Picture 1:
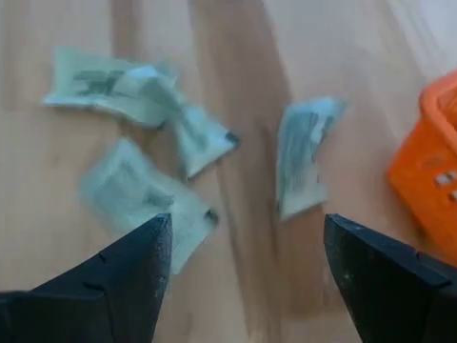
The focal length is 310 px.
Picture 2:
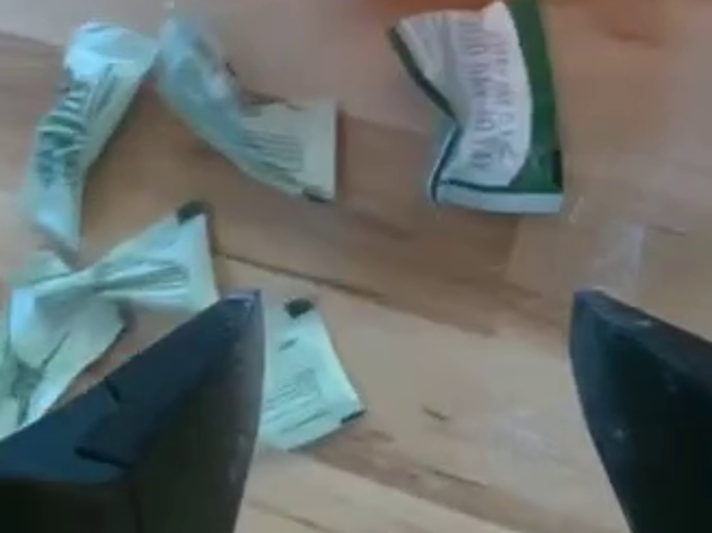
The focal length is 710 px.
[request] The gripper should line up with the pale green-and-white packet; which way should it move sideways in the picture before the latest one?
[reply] left
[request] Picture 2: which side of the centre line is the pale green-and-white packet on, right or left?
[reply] right
